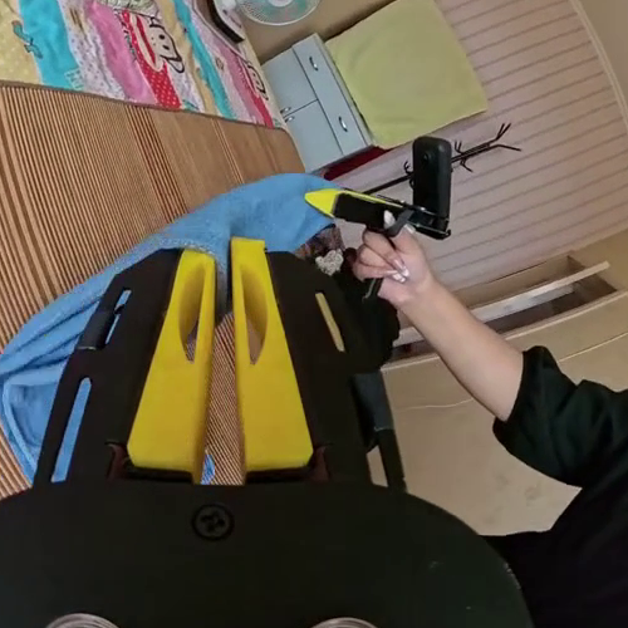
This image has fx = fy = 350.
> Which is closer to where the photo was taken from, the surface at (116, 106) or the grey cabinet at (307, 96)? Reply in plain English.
Of the grey cabinet at (307, 96) and the surface at (116, 106), the one nearer the lens is the surface at (116, 106).
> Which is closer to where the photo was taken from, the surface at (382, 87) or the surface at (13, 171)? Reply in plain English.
Of the surface at (13, 171) and the surface at (382, 87), the one nearer the lens is the surface at (13, 171).
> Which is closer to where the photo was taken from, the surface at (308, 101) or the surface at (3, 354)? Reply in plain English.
Of the surface at (3, 354) and the surface at (308, 101), the one nearer the lens is the surface at (3, 354).
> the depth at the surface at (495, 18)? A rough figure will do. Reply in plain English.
The z-distance from the camera to the surface at (495, 18) is 2.2 metres.
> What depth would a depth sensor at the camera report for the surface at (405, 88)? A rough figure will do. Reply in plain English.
Seen from the camera, the surface at (405, 88) lies at a depth of 2.4 metres.
